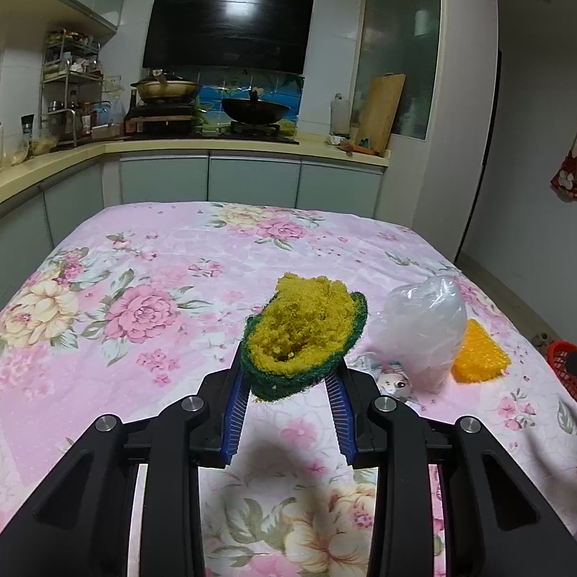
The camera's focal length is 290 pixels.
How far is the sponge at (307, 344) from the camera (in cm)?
9.0
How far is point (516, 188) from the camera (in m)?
1.585
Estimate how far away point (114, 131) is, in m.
1.052
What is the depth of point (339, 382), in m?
0.085
